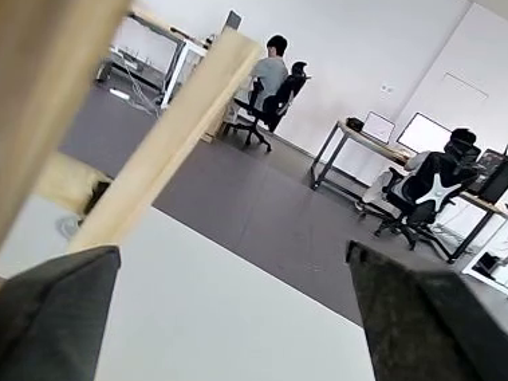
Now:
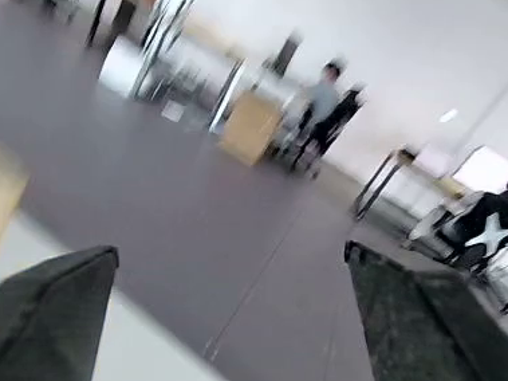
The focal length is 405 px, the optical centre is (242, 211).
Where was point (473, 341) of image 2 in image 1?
on the gripper
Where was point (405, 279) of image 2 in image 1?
on the gripper
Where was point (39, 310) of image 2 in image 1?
on the gripper
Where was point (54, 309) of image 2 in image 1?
on the gripper
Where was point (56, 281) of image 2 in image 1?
on the gripper
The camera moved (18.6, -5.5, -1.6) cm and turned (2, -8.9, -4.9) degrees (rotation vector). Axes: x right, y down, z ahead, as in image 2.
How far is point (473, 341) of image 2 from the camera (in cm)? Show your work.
Match in image 1: it moves with the camera, so can't triangulate
Depth by eye: about 6.1 cm
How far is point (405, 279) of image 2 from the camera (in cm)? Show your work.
Match in image 1: it moves with the camera, so can't triangulate
Depth by eye: about 7.4 cm
